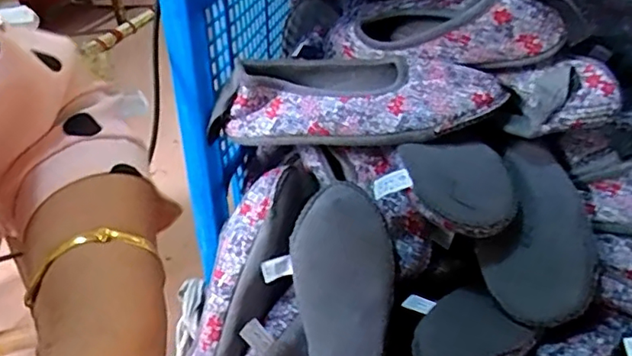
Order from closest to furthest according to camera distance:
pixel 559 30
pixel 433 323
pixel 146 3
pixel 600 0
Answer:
pixel 559 30, pixel 433 323, pixel 600 0, pixel 146 3

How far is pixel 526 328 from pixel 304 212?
20.7cm

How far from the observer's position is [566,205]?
46.9 centimetres

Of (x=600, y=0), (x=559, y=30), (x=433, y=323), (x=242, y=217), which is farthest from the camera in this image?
(x=600, y=0)

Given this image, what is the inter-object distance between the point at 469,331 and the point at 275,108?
9.99 inches

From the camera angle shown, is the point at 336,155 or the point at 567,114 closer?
the point at 567,114

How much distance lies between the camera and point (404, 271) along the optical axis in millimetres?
518

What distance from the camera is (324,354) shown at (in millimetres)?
510

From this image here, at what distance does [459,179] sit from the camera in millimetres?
453

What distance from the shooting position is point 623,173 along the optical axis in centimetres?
47.0

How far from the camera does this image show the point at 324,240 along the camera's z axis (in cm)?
50.9

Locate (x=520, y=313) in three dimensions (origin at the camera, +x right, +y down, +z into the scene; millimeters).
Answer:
(156, 103, 433)

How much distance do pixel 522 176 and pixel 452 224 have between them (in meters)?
0.097

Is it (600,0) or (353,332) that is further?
(600,0)

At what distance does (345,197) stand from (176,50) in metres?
0.193

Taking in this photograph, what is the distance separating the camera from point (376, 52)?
1.693ft

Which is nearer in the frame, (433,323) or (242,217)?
(433,323)

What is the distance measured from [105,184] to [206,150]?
293mm

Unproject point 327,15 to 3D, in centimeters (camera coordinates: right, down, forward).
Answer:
(1.5, -20.8, 72.8)

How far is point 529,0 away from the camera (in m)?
0.415

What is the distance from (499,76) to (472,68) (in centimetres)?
3.3

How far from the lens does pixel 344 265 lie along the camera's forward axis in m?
0.506

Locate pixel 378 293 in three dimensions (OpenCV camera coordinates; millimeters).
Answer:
(55, 102, 500)
